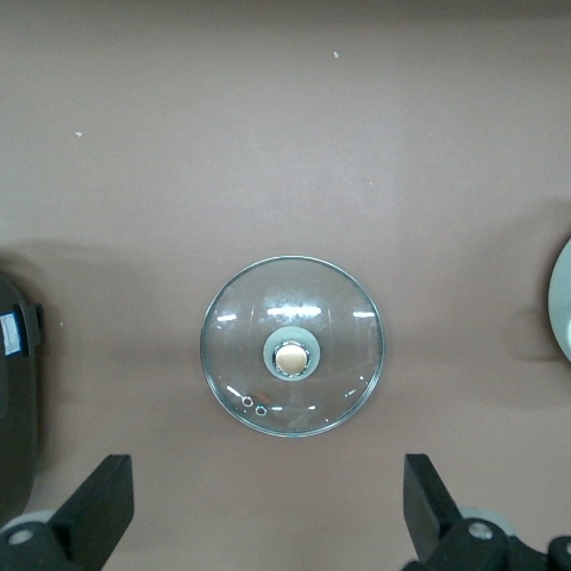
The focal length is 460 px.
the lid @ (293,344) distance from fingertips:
39.3 cm
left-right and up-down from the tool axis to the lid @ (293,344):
right: 0.3 cm, down: 3.7 cm
